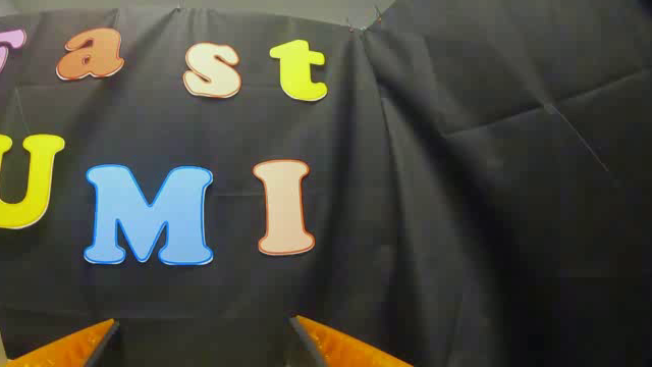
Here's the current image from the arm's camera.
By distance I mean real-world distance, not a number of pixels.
- How far would I have to move to get from the spot at (56, 224) to the spot at (143, 51) in a straight line?
- 68 centimeters
- How far would I have to move to get from the spot at (53, 185) to the spot at (339, 49) in a straight line?
- 113 centimeters
- How far would I have to move to get from the spot at (458, 117) to the spot at (271, 327) in a straight line?
- 84 centimeters
- Would the spot at (56, 224) be farther from the viewpoint than the spot at (143, 51)?
- no
- How far does the camera sit from the spot at (421, 260)?
- 85 centimeters
